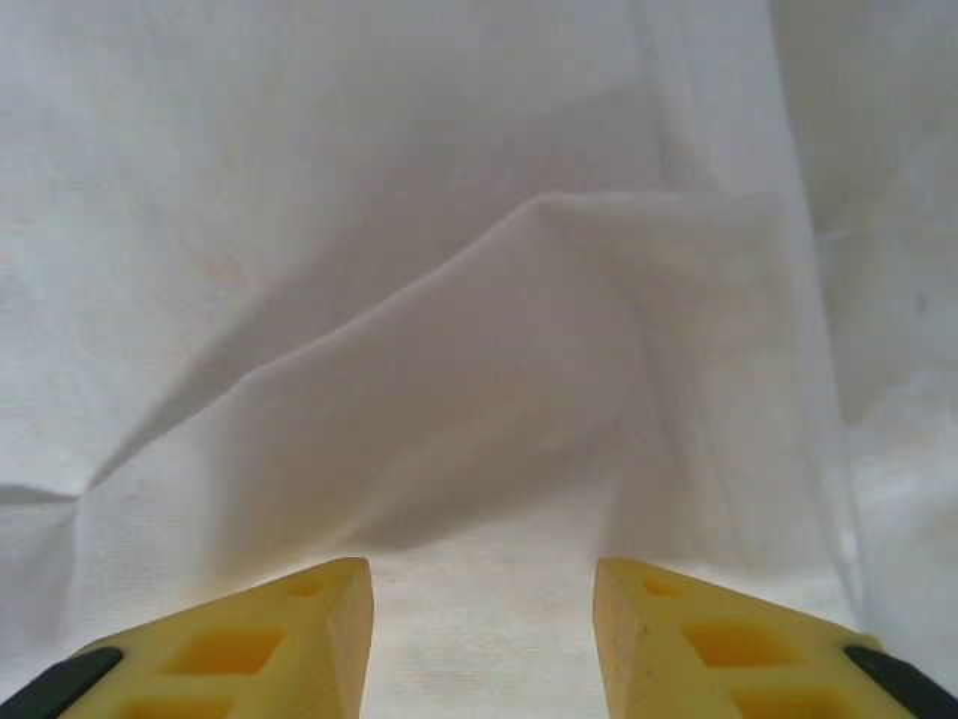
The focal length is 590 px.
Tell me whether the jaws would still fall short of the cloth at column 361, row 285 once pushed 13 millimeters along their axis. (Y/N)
Y
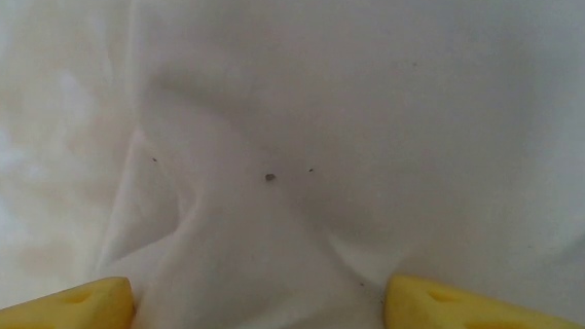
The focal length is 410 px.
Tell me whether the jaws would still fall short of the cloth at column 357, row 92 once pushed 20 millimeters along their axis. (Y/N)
Y
